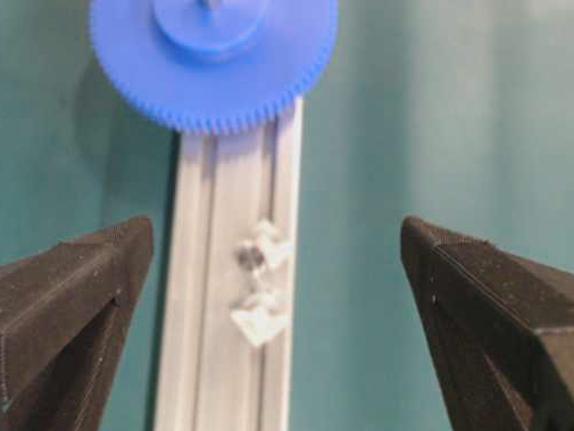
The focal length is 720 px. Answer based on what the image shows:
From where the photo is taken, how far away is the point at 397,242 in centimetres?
37.0

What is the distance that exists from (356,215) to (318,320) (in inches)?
2.26

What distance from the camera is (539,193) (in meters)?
0.374

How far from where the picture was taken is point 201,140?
14.20 inches

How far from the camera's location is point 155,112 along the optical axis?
344 mm

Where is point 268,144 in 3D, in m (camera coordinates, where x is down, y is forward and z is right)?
(-0.036, 0.369, -0.009)

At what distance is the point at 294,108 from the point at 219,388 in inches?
5.56

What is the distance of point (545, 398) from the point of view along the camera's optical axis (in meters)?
0.090

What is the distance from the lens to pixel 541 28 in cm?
40.2

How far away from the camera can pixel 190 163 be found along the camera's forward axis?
0.359 meters

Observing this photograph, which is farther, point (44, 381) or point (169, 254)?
point (169, 254)

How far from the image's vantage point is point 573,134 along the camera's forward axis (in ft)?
1.256

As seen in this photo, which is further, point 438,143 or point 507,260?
point 438,143

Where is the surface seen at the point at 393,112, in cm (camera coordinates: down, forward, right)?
(-5.6, 39.0, 5.8)

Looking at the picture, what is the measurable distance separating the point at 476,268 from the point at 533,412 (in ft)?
0.104

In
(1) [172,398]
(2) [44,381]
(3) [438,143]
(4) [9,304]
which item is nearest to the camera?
(4) [9,304]

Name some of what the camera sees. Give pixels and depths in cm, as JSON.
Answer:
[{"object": "bare shaft", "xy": [251, 258], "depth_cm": 33.4}, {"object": "gear", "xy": [215, 28], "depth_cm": 33.8}]

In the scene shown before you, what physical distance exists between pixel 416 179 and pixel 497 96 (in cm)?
6.6
